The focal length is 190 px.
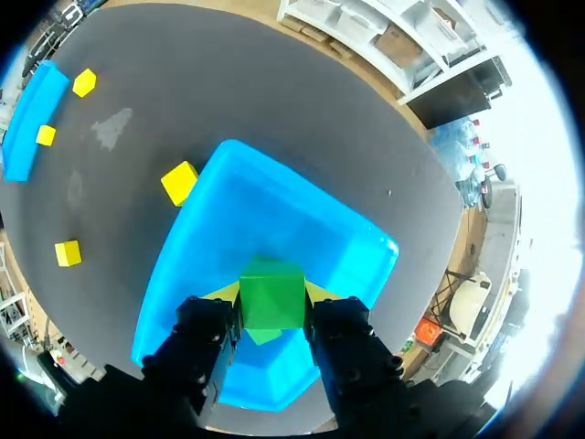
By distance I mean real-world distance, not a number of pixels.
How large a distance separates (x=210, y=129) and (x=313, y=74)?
148 mm

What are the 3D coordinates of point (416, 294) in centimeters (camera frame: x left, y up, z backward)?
(-22.0, -13.1, -23.9)

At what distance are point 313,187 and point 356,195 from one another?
10.8cm

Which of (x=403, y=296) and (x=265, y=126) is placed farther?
(x=403, y=296)

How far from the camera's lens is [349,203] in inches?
8.25

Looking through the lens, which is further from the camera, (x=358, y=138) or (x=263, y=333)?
(x=358, y=138)

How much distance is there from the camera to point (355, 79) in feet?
0.688

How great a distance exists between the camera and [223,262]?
0.180 meters

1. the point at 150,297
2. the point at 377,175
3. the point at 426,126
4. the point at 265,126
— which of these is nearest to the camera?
the point at 150,297

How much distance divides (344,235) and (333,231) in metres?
0.014

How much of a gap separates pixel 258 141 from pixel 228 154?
0.083 meters

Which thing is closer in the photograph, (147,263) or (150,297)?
(150,297)

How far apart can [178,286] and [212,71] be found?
24.9 centimetres

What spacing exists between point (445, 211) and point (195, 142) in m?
0.390

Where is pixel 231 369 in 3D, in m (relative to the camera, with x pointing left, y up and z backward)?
(0.059, -0.184, -0.169)

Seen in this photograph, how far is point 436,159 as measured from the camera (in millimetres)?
240

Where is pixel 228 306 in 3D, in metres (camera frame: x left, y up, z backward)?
(0.024, -0.042, -0.079)

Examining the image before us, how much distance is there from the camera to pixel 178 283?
17.0 centimetres

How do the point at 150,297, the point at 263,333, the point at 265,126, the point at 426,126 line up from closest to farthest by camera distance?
the point at 150,297
the point at 263,333
the point at 265,126
the point at 426,126

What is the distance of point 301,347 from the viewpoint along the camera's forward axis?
6.90 inches

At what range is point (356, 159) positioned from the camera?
211mm

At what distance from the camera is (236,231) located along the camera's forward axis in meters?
0.182

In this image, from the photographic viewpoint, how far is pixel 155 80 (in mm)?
164
